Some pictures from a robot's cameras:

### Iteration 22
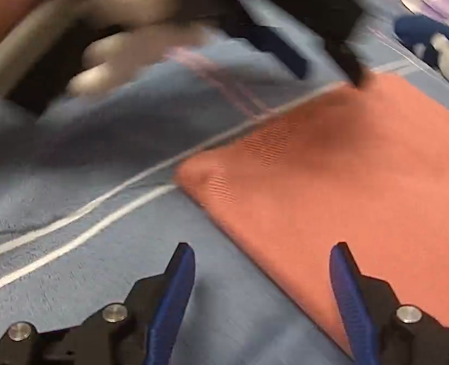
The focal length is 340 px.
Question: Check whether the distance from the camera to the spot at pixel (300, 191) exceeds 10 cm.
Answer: Yes

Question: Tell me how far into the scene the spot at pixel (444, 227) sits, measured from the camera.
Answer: From the viewpoint of this photo, the spot at pixel (444, 227) is 18.3 cm away.


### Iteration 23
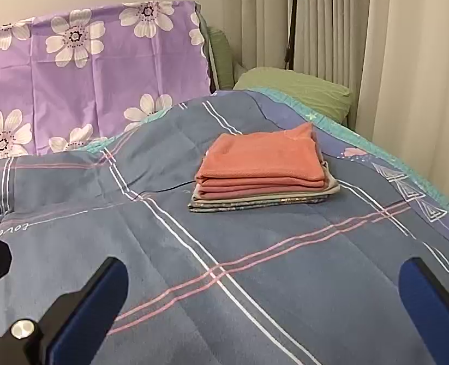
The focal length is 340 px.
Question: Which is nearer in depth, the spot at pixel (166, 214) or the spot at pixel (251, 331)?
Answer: Of the spot at pixel (166, 214) and the spot at pixel (251, 331), the camera is closer to the spot at pixel (251, 331).

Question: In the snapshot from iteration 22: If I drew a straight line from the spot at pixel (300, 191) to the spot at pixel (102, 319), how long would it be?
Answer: The estimated distance from the spot at pixel (102, 319) to the spot at pixel (300, 191) is 12.9 cm.

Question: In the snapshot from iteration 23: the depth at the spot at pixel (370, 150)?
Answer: The estimated depth of the spot at pixel (370, 150) from the camera is 77.4 cm.

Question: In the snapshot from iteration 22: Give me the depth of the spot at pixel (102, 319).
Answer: Seen from the camera, the spot at pixel (102, 319) lies at a depth of 7.9 cm.

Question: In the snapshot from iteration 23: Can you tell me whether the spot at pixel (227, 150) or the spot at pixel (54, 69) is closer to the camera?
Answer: Measured from the camera, the closer of the spot at pixel (227, 150) and the spot at pixel (54, 69) is the spot at pixel (227, 150).

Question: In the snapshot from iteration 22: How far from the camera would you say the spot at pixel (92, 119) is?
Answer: From the lens, the spot at pixel (92, 119) is about 19.1 cm away.

